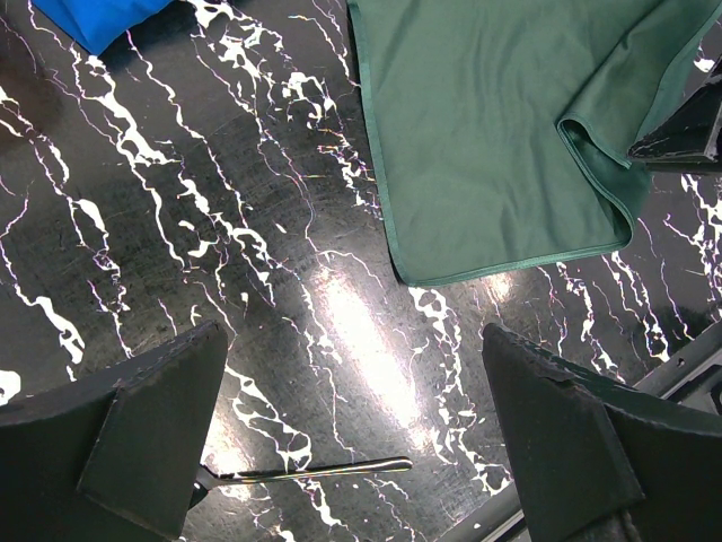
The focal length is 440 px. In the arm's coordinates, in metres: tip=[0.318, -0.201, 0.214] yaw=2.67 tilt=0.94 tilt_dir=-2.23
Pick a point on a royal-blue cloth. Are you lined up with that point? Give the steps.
Royal-blue cloth: at (94, 22)
Going straight down, the gripper lands at: (295, 313)
Gap right in the image ≈ -0.141 m
Gap up in the image ≈ 0.192 m
Image right, in the arm's axes = (cos(yaw), sin(yaw)) = (cos(2.67), sin(2.67)) = (-0.891, 0.454)
Image up, in the arm's axes = (-sin(yaw), cos(yaw)) = (-0.454, -0.891)
Move = gap right × image right + gap up × image up = -0.141 × (-0.891, 0.454) + 0.192 × (-0.454, -0.891) = (0.038, -0.235) m
Target = tip + move = (0.318, -0.201) + (0.038, -0.235) = (0.356, -0.436) m
Length of the move = √(0.038² + (-0.235)²) = 0.238 m
Lined up (within 0.02 m)? 0.238 ≥ 0.02, so no
